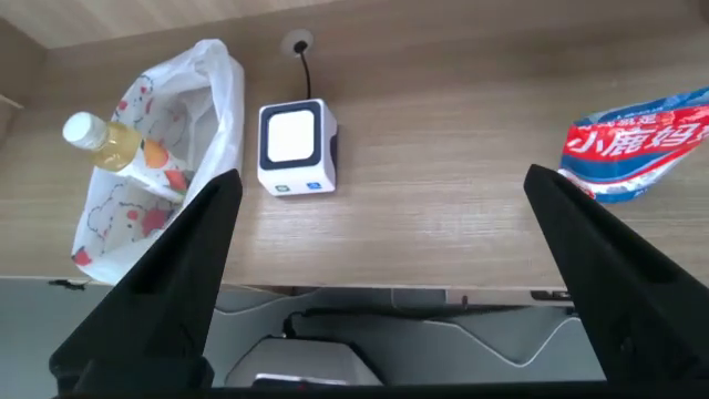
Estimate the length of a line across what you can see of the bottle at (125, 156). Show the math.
Physical size ≈ 5.9 cm
Opposite edges: (117, 175), (138, 132)
Size in the image = √((138 - 117)² + (175 - 132)²) = 48 px
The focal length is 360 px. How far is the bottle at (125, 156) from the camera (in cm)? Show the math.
Distance = focal length × physical size / size in the image = 360 × 5.9 / 48 = 44.2 cm
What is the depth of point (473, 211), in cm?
45.6
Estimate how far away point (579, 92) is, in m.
0.483
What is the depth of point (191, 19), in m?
0.673
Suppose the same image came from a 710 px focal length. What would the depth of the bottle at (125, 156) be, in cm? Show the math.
Distance = focal length × physical size / size in the image = 710 × 5.9 / 48 = 87.3 cm
